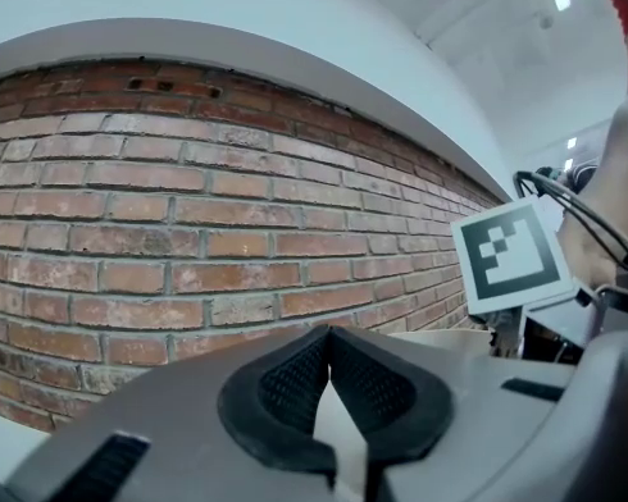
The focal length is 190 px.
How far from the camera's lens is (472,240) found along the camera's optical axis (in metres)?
0.10

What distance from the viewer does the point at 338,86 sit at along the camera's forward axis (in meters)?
0.41

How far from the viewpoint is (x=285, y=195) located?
1.319 feet

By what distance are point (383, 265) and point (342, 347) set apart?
1.469 feet

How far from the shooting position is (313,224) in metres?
0.42

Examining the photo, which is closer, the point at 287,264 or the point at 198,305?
the point at 198,305

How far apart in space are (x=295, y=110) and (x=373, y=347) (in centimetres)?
55.9

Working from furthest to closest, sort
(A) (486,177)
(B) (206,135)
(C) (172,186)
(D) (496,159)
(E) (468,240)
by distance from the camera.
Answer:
(D) (496,159)
(A) (486,177)
(B) (206,135)
(C) (172,186)
(E) (468,240)

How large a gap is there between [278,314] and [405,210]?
0.51m

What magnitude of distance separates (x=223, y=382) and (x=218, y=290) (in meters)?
0.30

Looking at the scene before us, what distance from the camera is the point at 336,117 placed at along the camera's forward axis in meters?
0.51

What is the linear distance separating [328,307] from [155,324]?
0.33m

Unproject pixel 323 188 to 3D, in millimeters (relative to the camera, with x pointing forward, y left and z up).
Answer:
(451, -22, 150)

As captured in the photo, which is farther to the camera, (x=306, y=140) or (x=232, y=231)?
(x=306, y=140)

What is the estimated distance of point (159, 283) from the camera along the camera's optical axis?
27.7cm

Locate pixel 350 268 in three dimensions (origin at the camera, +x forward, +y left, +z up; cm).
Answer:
(45.4, -8.6, -4.2)

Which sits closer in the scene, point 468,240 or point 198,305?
point 468,240

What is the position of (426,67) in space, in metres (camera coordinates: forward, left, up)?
(0.753, -0.666, 1.099)

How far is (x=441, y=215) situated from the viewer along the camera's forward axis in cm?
72.2

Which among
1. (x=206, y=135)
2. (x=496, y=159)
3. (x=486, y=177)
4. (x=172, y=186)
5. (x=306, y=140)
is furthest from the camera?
(x=496, y=159)

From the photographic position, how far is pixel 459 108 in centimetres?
87.9

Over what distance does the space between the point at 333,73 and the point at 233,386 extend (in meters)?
0.58

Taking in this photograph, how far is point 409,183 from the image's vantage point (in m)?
0.63
